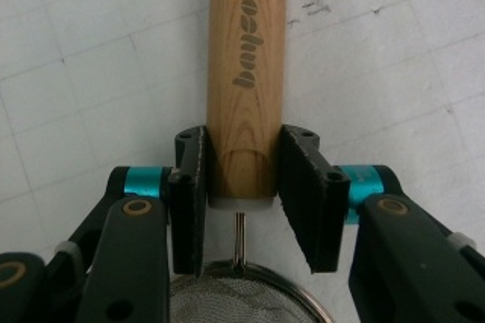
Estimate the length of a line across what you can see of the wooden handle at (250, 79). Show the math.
True size ≈ 2.0 cm
Edge pixels: (209, 78), (282, 80)
Size in the image = √((282 - 209)² + (80 - 78)²) = 73 px
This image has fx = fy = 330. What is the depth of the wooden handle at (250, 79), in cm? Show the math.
Distance = focal length · true size / size in the image = 330 · 2.0 / 73 = 9.0 cm
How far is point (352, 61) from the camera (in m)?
0.113
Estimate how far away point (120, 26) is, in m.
0.113
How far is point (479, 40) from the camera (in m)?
0.113
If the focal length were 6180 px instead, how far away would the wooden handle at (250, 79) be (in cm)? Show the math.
Distance = focal length · true size / size in the image = 6180 · 2.0 / 73 = 169.3 cm
